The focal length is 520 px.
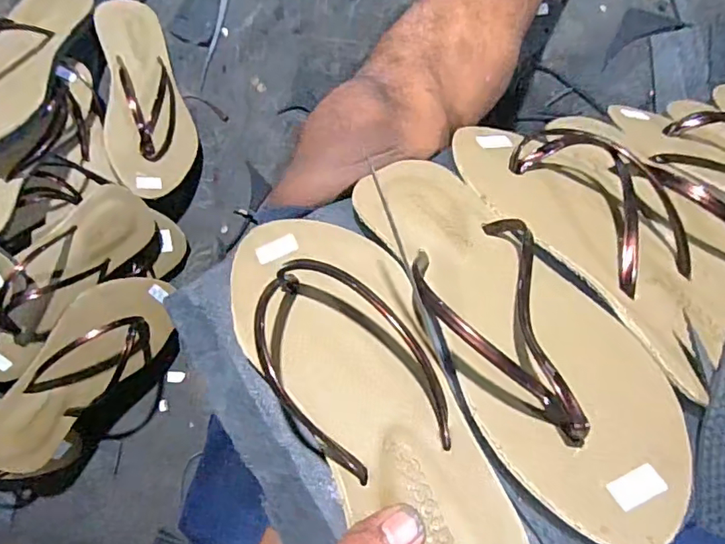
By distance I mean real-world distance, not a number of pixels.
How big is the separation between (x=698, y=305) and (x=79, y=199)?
0.55 meters

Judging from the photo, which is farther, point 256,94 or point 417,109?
point 256,94

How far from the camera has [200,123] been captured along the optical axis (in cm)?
62.1

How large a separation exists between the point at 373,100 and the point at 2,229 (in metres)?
0.37

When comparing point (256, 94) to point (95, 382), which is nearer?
point (95, 382)

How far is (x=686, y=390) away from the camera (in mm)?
253

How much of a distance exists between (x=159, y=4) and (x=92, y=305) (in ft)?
1.20

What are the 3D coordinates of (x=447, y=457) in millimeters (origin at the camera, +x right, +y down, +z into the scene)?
(39, 86, 230)

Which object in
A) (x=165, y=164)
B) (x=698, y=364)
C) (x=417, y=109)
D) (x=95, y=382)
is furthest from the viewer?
(x=165, y=164)

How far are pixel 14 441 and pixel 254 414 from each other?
1.236ft

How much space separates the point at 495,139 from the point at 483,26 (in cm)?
12.3

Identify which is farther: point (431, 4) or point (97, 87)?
point (97, 87)

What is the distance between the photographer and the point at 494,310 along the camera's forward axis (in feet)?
0.90

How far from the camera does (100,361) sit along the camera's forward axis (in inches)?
20.60

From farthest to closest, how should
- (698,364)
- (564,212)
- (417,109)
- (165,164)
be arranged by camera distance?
(165,164) > (417,109) > (564,212) > (698,364)

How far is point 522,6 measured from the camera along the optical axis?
47.7cm

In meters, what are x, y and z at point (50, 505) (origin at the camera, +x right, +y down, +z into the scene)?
(-0.363, 0.274, 0.561)

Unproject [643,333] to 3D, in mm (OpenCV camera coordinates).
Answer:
(146, 34, 274)

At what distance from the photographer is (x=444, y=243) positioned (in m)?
0.31

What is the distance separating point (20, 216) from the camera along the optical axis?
1.737 ft

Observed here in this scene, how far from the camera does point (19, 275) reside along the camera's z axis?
0.48 meters

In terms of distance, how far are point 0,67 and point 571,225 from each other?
1.814ft

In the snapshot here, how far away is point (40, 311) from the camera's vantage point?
52.1cm
